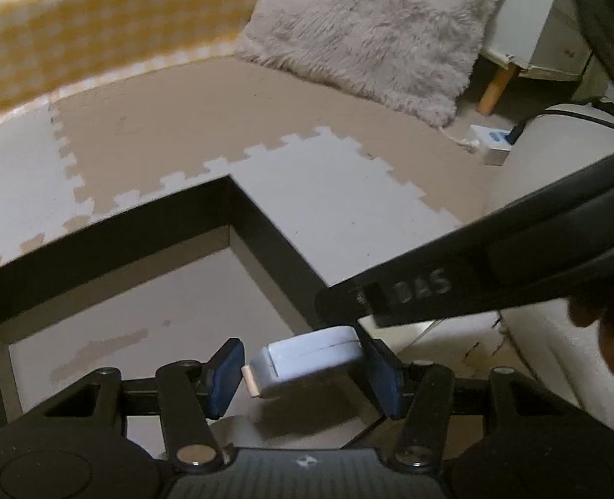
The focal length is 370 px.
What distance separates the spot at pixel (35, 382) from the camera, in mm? The depth is 180 mm.
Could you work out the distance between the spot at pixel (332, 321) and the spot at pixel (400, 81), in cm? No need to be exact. The distance is about 41 cm.
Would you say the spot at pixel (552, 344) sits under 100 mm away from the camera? Nope
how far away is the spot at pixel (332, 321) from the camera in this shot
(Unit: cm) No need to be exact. It's 18 cm away.
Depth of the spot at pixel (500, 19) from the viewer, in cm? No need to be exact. About 44 cm.
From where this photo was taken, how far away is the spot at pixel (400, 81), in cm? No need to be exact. Maybe 47 cm.
